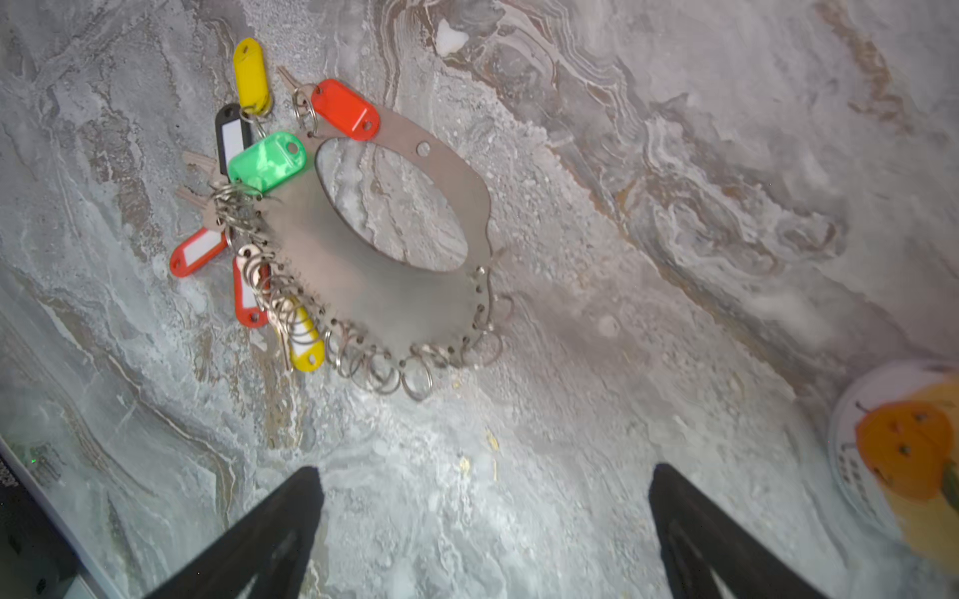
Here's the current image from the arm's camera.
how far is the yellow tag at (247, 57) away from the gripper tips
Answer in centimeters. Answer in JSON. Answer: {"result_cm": 27.7}
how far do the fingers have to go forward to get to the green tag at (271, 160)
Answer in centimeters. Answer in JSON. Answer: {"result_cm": 15.1}
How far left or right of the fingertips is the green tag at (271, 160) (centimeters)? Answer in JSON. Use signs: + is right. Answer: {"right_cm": -12.3}
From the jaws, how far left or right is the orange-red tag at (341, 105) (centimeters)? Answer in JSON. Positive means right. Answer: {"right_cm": -8.2}
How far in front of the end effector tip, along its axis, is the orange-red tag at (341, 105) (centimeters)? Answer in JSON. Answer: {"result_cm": 16.8}
